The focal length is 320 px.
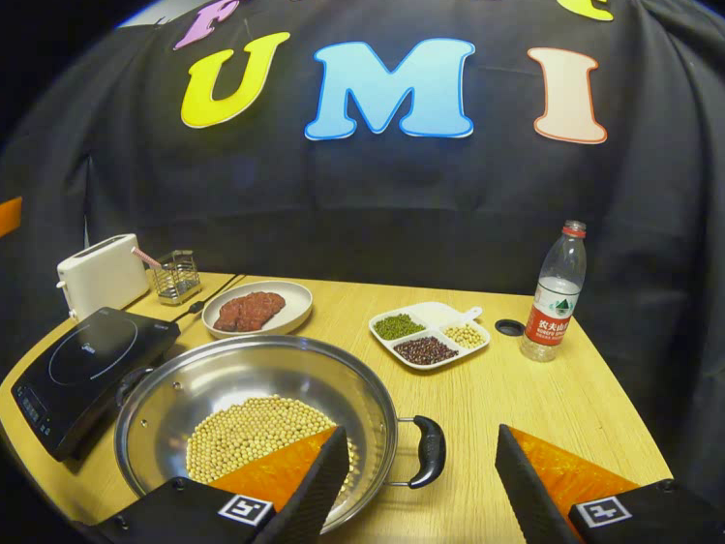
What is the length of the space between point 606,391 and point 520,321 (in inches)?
8.78

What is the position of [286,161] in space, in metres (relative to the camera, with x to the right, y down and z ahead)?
(-0.186, -0.290, 0.667)

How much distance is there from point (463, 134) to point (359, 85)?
25.7cm

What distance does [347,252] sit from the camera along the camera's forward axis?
708 millimetres

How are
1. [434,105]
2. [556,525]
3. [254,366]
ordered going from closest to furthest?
[556,525]
[254,366]
[434,105]

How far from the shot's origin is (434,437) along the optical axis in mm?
197

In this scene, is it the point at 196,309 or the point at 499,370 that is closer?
the point at 499,370

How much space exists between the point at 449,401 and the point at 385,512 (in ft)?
0.571

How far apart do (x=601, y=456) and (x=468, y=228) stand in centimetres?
53.1

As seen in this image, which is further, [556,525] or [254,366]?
[254,366]

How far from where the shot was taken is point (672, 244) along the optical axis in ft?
1.329

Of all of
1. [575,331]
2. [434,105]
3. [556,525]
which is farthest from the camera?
[434,105]

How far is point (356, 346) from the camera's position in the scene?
0.462 m

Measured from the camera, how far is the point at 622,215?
0.477 m

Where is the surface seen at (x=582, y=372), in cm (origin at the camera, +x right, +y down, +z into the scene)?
(30.1, 15.5, 33.1)

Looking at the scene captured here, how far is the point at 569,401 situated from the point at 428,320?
26.5 cm

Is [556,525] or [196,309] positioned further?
[196,309]

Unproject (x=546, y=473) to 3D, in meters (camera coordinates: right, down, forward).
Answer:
(0.062, 0.082, 0.074)

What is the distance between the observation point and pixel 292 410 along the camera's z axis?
29.7cm

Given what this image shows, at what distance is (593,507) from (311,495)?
93 mm

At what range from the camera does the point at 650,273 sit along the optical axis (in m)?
0.451

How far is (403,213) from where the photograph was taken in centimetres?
64.5

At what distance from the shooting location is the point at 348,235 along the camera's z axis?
0.693 m
